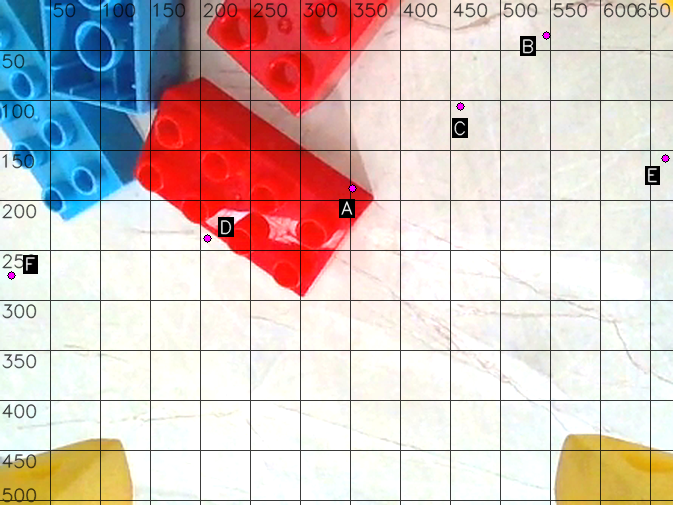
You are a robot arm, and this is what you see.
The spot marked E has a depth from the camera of 0.143 metres.
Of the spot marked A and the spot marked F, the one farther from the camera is the spot marked F.
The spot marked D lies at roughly 0.202 metres from the camera.
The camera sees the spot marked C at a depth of 0.155 metres.
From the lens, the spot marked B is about 0.141 metres away.
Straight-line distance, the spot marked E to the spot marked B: 0.042 metres.
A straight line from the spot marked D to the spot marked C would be 0.095 metres long.
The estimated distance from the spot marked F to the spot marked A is 0.162 metres.
